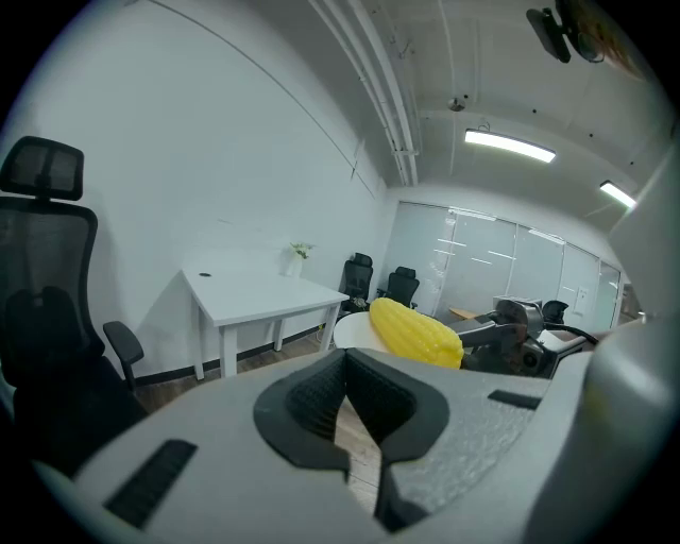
Input: Does this frame include the table? Return a boolean.
Output: True
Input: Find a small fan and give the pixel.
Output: No small fan in view, so I can't say.
Input: Identify whichever of the corn and the surface at x=400, y=164 lies farther from the camera.
Output: The surface at x=400, y=164.
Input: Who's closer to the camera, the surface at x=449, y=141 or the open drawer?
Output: I can't tell, because I don't see any open drawer.
Input: What's the depth of the surface at x=252, y=295 in this frame? Roughly is fine.
Output: 2 feet.
